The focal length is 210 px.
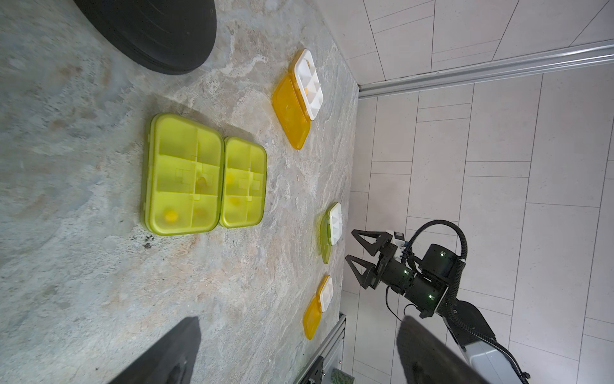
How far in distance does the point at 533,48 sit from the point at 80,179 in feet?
2.55

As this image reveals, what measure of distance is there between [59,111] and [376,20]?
520 millimetres

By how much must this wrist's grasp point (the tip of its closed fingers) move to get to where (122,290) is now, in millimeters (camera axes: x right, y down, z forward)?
(-138, 15, 73)

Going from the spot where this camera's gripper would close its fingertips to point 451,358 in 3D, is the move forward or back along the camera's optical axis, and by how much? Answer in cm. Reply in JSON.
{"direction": "back", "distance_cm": 2.6}

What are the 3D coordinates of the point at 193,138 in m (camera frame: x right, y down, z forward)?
(-0.092, -0.052, 0.189)

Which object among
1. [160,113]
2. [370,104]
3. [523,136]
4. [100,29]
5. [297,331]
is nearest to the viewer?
[100,29]

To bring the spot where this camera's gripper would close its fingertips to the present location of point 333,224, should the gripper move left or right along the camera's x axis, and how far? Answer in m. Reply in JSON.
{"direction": "right", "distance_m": 0.083}

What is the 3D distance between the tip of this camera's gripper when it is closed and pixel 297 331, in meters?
0.39

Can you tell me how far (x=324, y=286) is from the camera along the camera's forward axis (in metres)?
0.51

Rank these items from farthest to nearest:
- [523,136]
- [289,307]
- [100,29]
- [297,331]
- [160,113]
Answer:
[523,136], [297,331], [289,307], [160,113], [100,29]

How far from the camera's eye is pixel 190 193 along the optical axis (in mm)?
190

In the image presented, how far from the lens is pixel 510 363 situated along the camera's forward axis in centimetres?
36.0

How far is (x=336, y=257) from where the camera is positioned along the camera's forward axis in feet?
1.97

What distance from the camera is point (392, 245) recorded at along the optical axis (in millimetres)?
509

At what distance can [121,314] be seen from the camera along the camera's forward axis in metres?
0.17

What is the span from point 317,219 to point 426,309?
29.1 cm

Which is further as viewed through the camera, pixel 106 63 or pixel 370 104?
pixel 370 104

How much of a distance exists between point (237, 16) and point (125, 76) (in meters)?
0.15

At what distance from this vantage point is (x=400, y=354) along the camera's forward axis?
0.306 ft

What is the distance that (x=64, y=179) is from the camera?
0.14 meters

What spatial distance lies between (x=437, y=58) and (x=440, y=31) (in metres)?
0.08

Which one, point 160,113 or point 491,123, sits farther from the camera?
point 491,123

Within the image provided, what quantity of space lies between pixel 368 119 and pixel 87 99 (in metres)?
0.68

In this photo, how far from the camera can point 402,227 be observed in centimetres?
64.0

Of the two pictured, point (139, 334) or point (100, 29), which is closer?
point (100, 29)

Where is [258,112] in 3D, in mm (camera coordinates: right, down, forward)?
(-53, -110, 281)

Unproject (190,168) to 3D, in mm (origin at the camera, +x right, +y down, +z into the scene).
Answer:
(-95, -27, 189)
